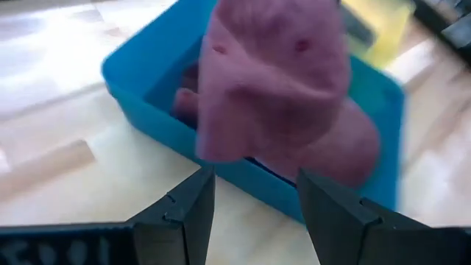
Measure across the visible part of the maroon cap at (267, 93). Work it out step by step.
Real size ≈ 12.5 cm
Edges: (178, 93), (346, 93)
Size in pixels = 346 − 178 = 168 px
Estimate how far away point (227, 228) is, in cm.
20.9
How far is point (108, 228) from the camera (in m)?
0.035
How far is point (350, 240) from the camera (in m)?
0.066
